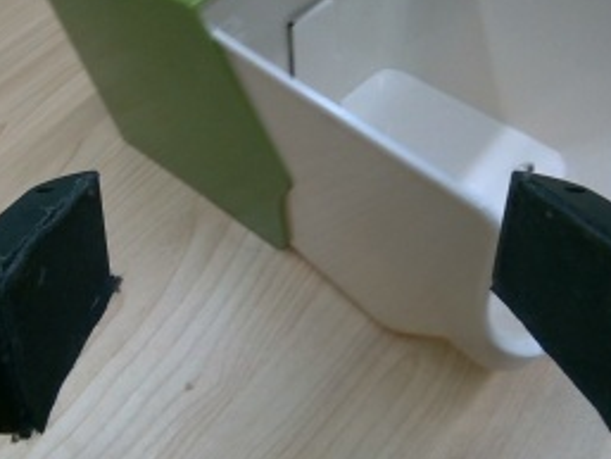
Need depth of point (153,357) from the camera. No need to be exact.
about 9 inches
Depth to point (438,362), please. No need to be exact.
about 8 inches
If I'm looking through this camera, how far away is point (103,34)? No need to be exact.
about 8 inches
